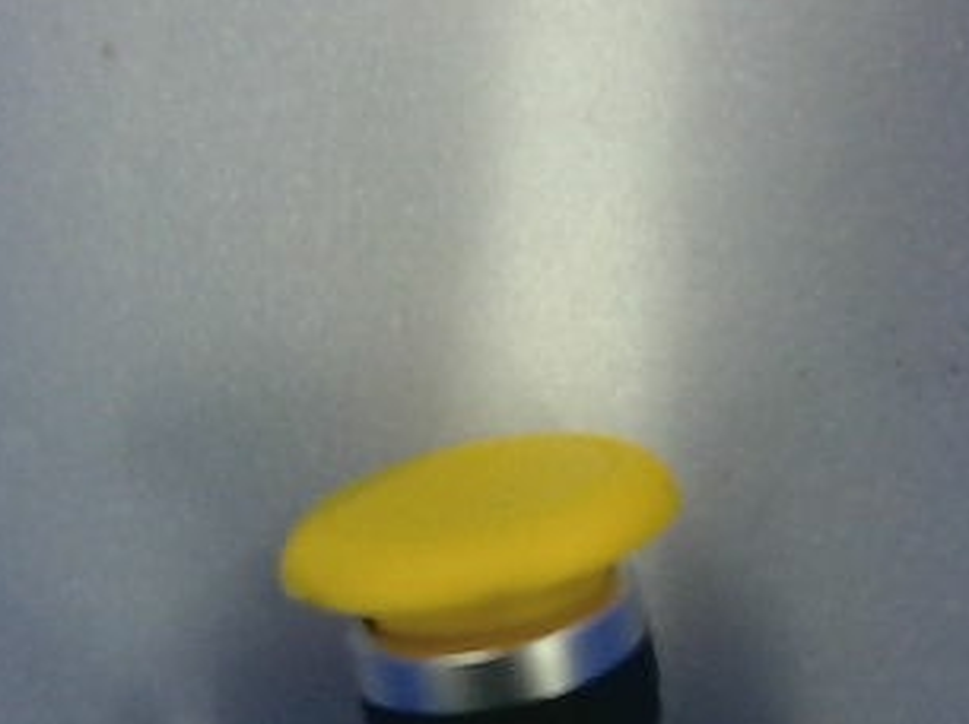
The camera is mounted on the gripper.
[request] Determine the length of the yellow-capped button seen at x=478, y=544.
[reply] That's around 40 mm.
